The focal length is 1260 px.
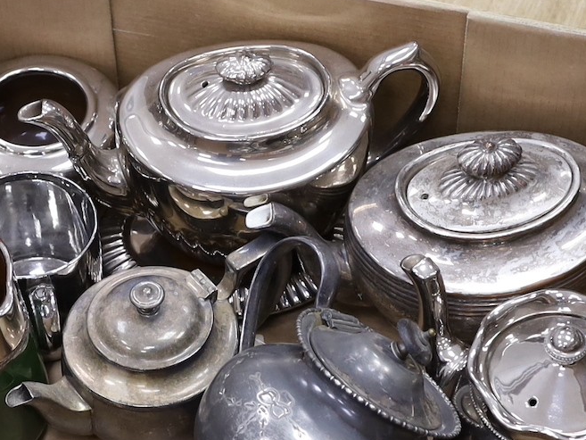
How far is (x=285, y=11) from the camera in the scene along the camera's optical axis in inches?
36.1

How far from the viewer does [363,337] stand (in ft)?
2.30

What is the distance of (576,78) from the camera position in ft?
2.91

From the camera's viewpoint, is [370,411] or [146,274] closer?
[370,411]

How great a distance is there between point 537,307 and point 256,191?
0.19 metres

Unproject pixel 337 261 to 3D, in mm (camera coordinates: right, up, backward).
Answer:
(29, -27, -821)

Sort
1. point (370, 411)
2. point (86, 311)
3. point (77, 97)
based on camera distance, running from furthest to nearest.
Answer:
point (77, 97), point (86, 311), point (370, 411)

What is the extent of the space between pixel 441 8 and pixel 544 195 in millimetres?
160

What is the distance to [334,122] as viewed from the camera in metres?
0.83

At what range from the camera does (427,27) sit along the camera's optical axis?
89cm

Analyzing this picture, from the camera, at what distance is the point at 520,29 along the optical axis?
2.85 feet

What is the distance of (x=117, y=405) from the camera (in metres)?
0.76

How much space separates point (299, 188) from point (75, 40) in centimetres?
27

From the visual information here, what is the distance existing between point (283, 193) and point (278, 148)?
3 centimetres

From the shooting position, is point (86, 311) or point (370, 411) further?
point (86, 311)

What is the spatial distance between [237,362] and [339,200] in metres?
0.16

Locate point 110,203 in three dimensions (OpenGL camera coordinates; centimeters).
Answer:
(-13, 1, -88)

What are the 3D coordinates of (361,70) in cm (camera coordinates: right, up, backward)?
(5, 10, -86)

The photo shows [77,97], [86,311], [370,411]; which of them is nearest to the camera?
[370,411]

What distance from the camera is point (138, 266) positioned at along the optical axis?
90 centimetres

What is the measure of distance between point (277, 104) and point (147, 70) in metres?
0.11

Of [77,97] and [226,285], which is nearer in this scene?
[226,285]

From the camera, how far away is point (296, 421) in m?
0.69
